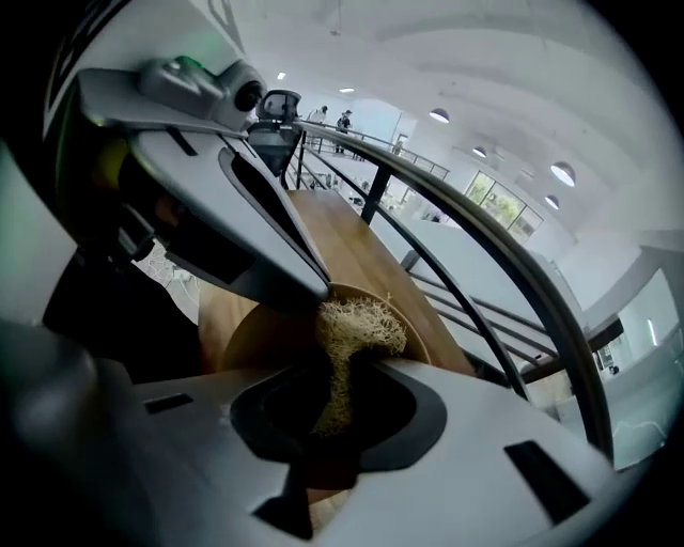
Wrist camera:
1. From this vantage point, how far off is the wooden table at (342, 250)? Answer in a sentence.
I'd say 52.6 centimeters.
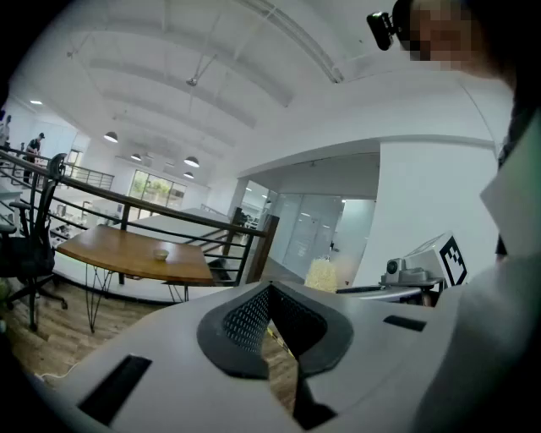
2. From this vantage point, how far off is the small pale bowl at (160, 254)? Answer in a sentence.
I'd say 69.9 centimeters.
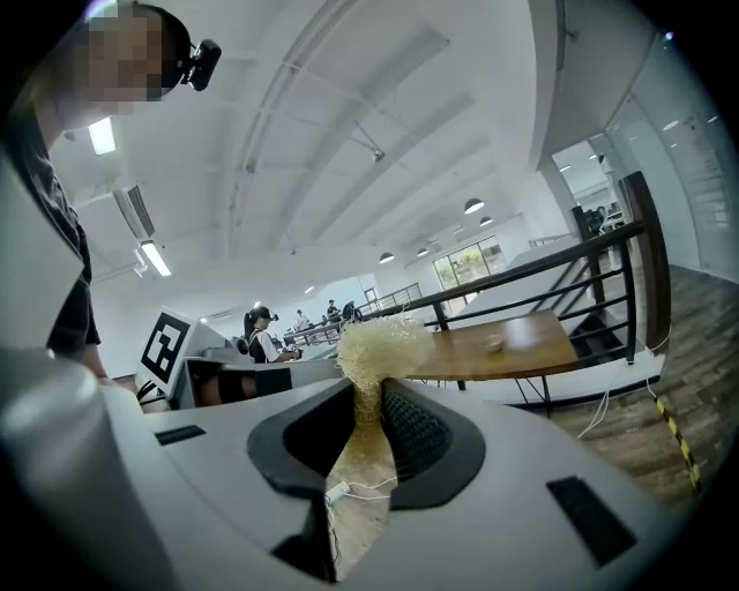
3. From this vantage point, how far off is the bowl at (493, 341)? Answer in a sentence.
I'd say 74.0 centimeters.
